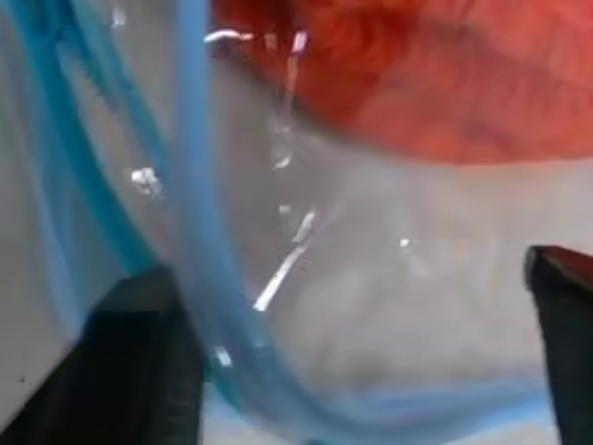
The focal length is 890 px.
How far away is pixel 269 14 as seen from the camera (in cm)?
11.2

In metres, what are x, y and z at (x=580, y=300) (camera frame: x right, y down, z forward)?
(0.028, 0.008, 0.086)

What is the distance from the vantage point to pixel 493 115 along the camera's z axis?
0.130 m

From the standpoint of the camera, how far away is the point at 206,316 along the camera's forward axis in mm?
119

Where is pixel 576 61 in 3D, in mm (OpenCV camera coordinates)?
(40, -23, 127)

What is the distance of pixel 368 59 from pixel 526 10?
0.023 m

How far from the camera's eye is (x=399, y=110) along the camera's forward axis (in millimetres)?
125

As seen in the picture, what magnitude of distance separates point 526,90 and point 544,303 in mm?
42

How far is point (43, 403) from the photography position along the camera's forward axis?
0.073m

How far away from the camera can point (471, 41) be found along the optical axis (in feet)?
0.386

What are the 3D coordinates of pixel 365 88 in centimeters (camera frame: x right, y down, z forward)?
(0.9, -1.8, 12.0)

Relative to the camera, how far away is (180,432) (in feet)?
0.272

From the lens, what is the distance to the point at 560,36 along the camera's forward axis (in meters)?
0.123

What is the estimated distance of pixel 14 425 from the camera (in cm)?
7.2
